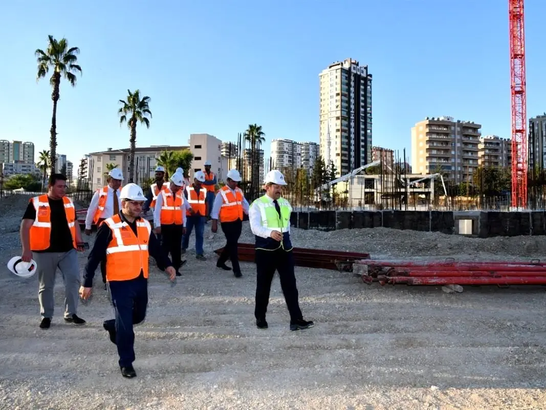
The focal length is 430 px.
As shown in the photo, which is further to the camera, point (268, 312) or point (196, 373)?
point (268, 312)

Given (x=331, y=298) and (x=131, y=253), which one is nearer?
(x=131, y=253)

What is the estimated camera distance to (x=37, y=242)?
185 inches

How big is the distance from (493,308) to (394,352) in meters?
2.24

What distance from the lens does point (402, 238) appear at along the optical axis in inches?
481

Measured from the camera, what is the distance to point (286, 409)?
118 inches

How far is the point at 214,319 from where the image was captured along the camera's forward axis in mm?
5079

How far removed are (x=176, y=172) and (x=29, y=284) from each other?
295cm

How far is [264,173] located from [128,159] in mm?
46655

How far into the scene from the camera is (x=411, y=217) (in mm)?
13750

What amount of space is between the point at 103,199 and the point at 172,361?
3548 mm

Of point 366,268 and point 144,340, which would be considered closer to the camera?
point 144,340

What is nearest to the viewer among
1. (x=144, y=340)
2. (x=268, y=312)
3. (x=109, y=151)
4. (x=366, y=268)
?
(x=144, y=340)

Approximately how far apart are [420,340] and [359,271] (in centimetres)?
238

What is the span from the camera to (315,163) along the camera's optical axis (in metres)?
65.3

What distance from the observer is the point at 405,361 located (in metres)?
3.78

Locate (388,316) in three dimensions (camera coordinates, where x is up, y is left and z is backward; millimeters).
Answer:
(-1320, -1365, -5112)

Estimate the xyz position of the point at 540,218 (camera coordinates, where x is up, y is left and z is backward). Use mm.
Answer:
(-407, -7997, -12812)

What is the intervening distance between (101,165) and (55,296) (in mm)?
72265

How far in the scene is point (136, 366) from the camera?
146 inches

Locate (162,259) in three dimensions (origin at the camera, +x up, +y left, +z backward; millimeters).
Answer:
(-490, 988, -3923)

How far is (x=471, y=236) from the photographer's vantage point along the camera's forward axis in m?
13.1

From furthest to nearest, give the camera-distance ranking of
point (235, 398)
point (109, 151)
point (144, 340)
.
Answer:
point (109, 151)
point (144, 340)
point (235, 398)
